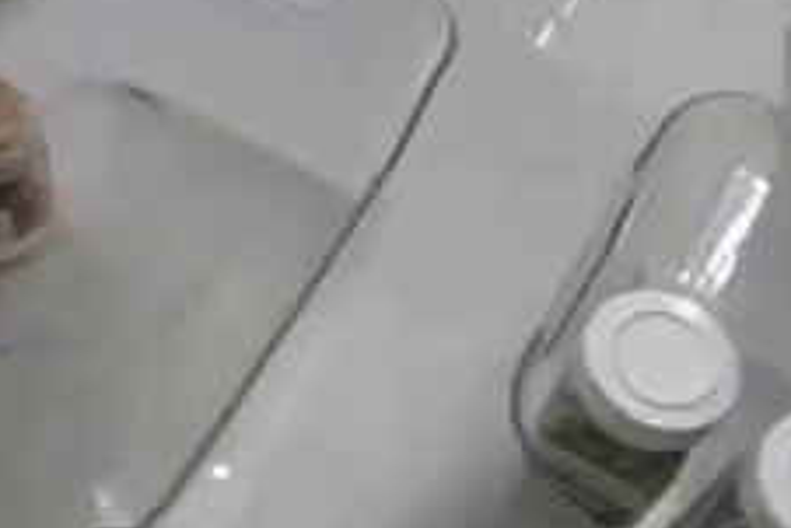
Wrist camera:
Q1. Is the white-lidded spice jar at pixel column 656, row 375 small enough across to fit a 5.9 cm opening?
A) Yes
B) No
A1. A) Yes

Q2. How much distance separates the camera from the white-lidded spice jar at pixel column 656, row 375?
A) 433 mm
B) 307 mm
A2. B) 307 mm

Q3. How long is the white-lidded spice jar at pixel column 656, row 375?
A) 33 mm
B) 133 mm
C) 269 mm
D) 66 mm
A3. D) 66 mm

